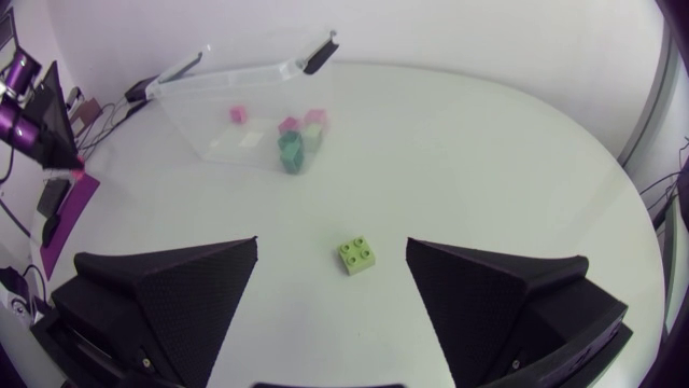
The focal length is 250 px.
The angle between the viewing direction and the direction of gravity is 38°.
